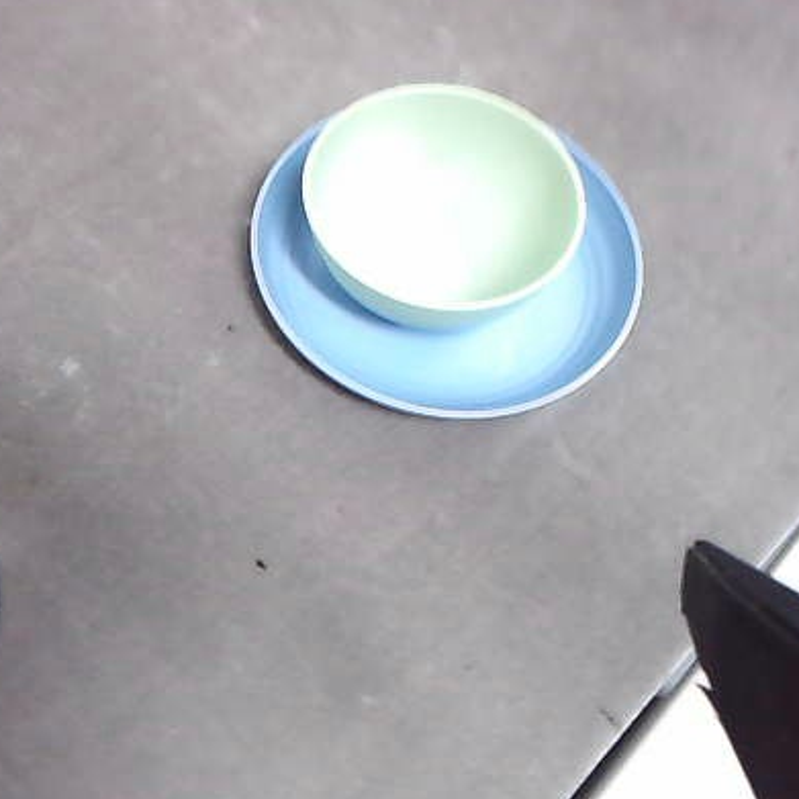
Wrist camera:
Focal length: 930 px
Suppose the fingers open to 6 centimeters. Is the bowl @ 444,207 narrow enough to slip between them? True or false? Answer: False.
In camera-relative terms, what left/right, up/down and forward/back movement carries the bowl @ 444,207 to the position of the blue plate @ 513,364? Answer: Right: 2.8 centimeters, down: 8.6 centimeters and back: 5.8 centimeters.
